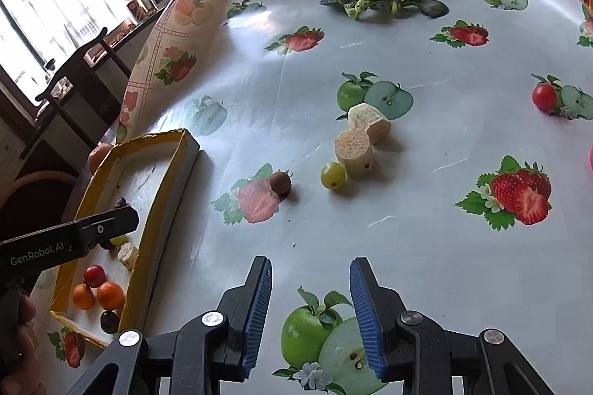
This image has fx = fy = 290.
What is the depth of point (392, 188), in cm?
24.9
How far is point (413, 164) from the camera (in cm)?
25.6
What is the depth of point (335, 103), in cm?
33.2
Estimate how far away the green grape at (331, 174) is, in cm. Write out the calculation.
True size ~ 2.7 cm
Endpoints: (327, 163), (338, 189)
Size in the image = sqrt((338 - 327)**2 + (189 - 163)**2) = 28 px
Depth = focal length * true size / size in the image = 290 * 2.7 / 28 = 28.0 cm
